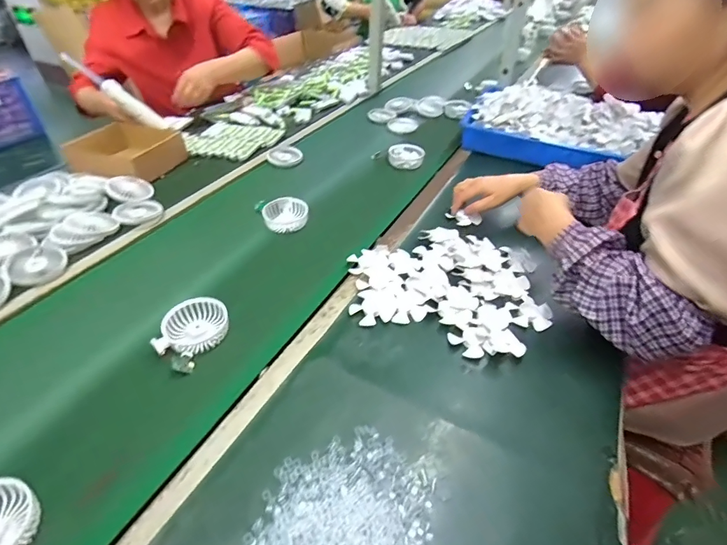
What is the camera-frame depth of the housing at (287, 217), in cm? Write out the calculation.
Edge pixels: (260, 212), (309, 212)
Real size parallel to the image plane ≈ 9.9 cm
Size in pixels = 309 - 260 = 49 px
Focal length ≈ 400 px
Depth = focal length * real size / size in pixels = 400 * 9.9 / 49 = 80.8 cm
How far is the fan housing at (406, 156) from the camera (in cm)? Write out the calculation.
Edge pixels: (387, 156), (425, 156)
Real size parallel to the image plane ≈ 9.7 cm
Size in pixels = 425 - 387 = 38 px
Depth = focal length * real size / size in pixels = 400 * 9.7 / 38 = 102.1 cm
